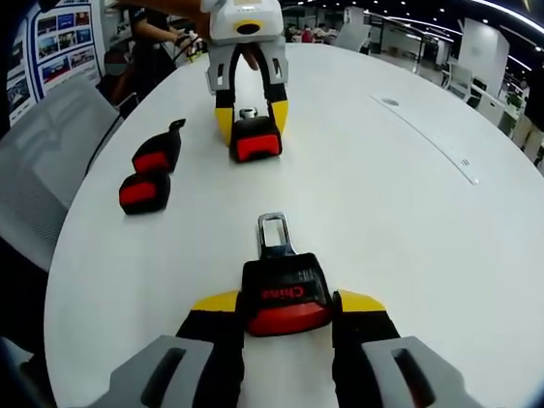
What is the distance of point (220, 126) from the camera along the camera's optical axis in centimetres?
22.7

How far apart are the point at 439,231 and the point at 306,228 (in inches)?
5.36

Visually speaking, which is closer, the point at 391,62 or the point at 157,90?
the point at 157,90

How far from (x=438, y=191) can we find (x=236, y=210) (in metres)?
0.229

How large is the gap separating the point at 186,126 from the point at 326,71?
0.487 metres

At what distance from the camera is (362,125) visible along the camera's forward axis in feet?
0.921

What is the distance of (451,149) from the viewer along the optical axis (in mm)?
245

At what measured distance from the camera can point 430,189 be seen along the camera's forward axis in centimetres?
18.6

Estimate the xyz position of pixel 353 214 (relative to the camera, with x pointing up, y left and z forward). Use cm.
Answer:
(-0.9, -7.2, 17.0)

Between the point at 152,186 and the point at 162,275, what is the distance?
8.2 cm

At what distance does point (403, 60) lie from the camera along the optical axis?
11.620 feet

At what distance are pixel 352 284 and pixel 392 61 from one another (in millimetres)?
5615

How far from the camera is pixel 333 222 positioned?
0.165 m

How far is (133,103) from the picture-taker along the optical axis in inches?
53.10

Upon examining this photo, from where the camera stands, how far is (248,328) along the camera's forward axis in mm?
98

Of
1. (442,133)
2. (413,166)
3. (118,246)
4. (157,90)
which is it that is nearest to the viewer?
(118,246)

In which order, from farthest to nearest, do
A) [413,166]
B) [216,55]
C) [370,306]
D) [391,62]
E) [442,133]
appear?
1. [391,62]
2. [442,133]
3. [413,166]
4. [216,55]
5. [370,306]

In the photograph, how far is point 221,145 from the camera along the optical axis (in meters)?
0.253

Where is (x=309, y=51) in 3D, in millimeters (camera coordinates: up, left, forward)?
(821, -192, 864)

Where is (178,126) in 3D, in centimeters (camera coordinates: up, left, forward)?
(12.9, 15.6, 29.8)

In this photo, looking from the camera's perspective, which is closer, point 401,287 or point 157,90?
point 401,287

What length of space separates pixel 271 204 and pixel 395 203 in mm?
121

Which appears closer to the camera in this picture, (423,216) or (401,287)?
(401,287)
